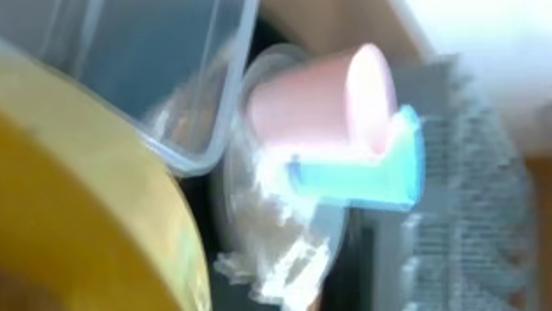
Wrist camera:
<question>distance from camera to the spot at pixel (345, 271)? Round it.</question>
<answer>Approximately 21 in.</answer>
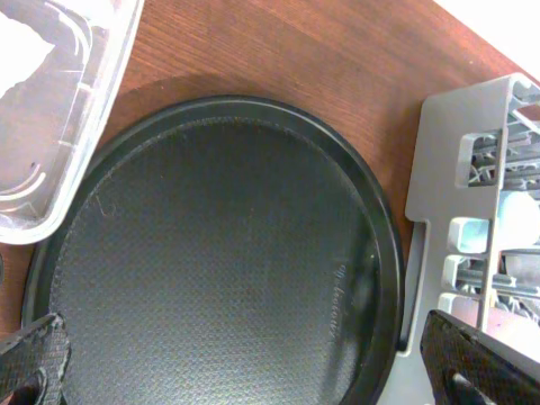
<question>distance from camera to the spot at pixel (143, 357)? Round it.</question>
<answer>Approximately 11 in.</answer>
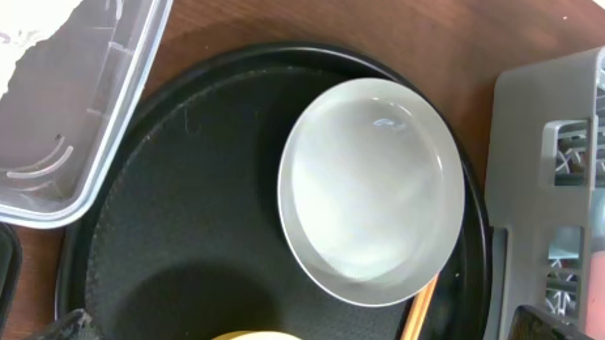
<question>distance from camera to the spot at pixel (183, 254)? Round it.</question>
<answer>Approximately 12 in.</answer>
